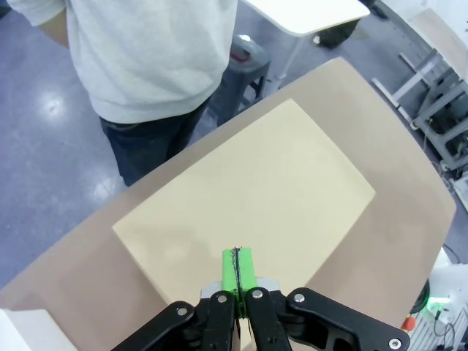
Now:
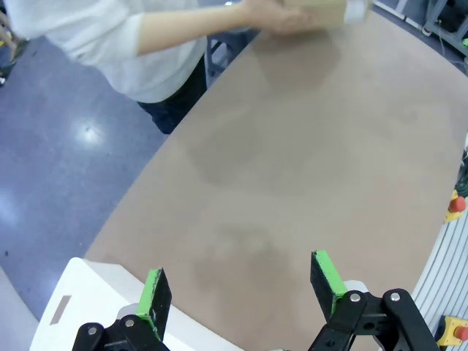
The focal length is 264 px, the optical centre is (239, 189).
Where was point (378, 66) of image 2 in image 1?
[377, 171]
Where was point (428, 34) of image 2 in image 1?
[415, 128]
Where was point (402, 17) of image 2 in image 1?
[396, 104]
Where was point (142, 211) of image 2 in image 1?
[81, 258]
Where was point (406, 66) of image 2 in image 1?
[403, 177]
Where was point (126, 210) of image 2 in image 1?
[64, 249]
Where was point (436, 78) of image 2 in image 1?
[426, 196]
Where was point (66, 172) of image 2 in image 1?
[16, 145]
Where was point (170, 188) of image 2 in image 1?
[120, 242]
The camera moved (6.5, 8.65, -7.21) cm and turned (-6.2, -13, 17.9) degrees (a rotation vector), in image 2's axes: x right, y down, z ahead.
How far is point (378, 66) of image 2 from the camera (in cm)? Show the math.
Match in image 1: (377, 171)
Lens distortion: too large to triangulate
Estimated depth ≈ 54.6 cm
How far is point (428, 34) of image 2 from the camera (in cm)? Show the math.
Match in image 1: (415, 128)
Lens distortion: too large to triangulate
Estimated depth ≈ 158.9 cm
